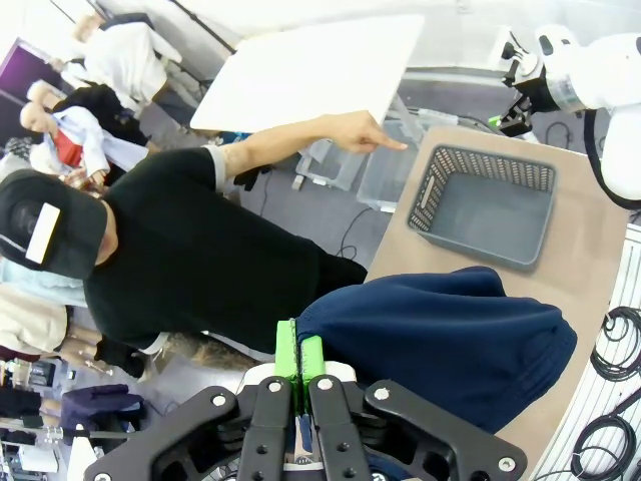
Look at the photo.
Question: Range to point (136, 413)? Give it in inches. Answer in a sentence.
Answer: Relative to the camera, point (136, 413) sits at a depth of 100.5 in.

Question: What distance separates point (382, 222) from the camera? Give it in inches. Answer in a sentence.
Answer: The depth of point (382, 222) is 80.3 in.

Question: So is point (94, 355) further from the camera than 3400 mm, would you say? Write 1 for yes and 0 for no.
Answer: 0

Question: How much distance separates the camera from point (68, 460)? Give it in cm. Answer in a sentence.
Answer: Relative to the camera, point (68, 460) sits at a depth of 362.4 cm.

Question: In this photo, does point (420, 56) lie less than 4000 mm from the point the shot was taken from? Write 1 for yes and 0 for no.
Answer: 1

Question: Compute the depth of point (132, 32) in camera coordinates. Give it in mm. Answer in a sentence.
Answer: The depth of point (132, 32) is 2304 mm.

